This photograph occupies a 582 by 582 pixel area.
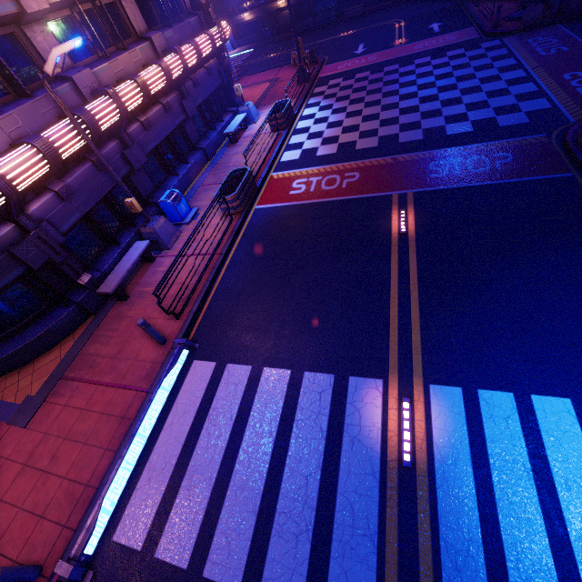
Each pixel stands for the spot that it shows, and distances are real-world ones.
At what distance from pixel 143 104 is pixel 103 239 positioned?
550cm

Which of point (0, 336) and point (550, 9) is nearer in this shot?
point (0, 336)

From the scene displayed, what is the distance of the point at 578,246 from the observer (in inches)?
276

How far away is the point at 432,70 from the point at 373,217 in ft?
44.3

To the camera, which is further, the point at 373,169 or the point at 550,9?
the point at 550,9

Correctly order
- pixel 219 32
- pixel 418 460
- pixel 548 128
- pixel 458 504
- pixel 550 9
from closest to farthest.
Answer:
pixel 458 504 → pixel 418 460 → pixel 548 128 → pixel 219 32 → pixel 550 9

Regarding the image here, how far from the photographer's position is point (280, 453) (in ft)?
19.0

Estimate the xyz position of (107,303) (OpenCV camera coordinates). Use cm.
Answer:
(-641, 43, 1017)

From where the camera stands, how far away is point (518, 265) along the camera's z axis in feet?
23.4

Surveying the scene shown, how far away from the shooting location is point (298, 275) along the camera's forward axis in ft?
29.1

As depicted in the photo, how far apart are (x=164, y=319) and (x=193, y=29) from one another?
1561 centimetres

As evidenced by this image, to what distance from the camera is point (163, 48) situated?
42.3ft

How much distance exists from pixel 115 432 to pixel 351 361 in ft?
18.9

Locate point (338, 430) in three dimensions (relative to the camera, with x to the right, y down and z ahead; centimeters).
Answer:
(95, 278, 579)

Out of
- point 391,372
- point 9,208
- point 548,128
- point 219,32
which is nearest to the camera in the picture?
point 391,372

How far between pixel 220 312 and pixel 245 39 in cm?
4656

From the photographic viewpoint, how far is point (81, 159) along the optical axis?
9594 mm

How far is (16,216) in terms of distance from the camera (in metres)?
7.79

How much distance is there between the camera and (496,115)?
38.6 ft

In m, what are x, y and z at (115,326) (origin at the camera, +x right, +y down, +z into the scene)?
(-5.62, 1.15, 9.30)

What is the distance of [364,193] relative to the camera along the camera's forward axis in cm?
1074

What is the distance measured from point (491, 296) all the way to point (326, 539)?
6.04 metres

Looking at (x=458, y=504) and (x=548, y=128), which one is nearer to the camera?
(x=458, y=504)
